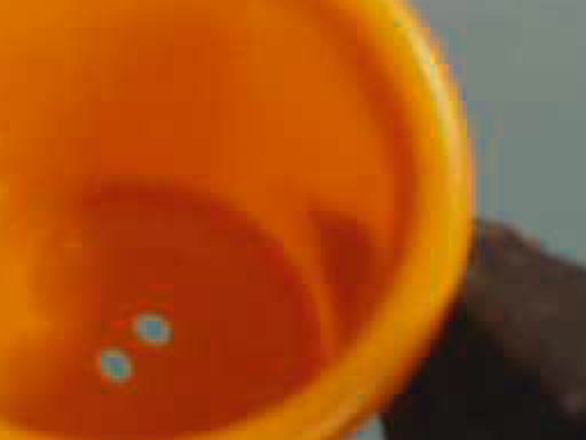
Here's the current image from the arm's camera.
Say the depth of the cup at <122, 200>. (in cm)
approximately 16.0 centimetres
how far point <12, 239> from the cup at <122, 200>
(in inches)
approximately 0.5 inches
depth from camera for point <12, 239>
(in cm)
approximately 15.7 centimetres
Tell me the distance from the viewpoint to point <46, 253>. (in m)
approximately 0.160 metres
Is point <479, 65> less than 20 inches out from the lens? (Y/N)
Y
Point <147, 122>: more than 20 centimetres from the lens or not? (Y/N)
N
